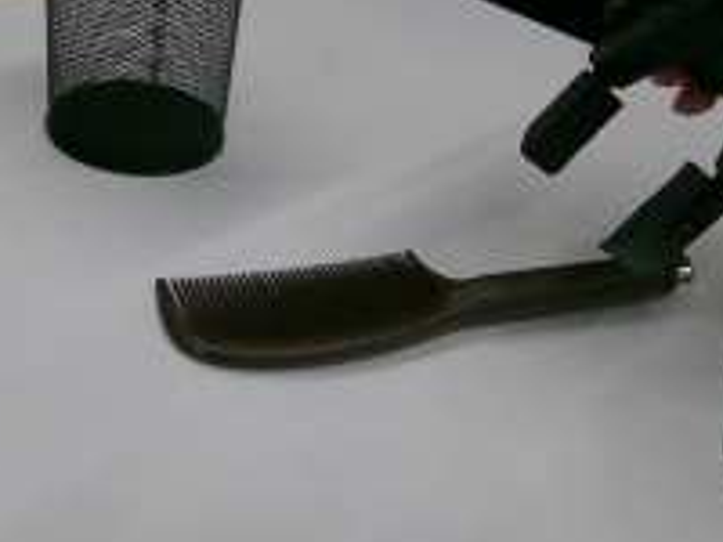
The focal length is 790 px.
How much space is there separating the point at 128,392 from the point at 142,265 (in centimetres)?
6.6

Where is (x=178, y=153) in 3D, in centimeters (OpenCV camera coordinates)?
(-8.1, -5.2, 34.4)

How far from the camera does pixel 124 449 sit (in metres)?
0.222

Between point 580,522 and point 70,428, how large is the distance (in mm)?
156

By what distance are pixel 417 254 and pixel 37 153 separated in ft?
0.563

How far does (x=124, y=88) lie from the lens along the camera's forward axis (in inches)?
12.46

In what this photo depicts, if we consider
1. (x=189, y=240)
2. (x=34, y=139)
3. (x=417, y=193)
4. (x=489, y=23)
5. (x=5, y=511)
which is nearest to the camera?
(x=5, y=511)

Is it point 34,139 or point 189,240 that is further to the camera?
point 34,139

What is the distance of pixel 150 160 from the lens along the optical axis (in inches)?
13.32

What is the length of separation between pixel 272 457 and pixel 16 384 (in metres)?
0.082

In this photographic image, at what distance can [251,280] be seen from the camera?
293mm

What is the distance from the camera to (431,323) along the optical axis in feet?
0.952

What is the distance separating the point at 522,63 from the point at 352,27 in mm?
122

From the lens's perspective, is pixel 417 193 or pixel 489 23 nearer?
pixel 417 193

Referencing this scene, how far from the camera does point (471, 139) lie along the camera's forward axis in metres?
0.445

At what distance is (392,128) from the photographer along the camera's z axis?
0.435 m

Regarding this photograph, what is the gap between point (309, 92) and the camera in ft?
1.473

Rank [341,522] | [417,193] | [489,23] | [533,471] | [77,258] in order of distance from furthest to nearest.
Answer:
[489,23]
[417,193]
[77,258]
[533,471]
[341,522]

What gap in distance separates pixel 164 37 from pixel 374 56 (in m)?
0.229

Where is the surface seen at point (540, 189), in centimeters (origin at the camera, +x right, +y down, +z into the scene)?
(9.1, -4.2, 41.5)

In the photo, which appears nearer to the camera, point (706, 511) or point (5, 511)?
point (5, 511)

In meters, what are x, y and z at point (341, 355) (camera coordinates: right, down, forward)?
(-0.007, 0.030, 0.273)

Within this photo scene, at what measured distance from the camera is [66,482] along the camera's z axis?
0.685 feet
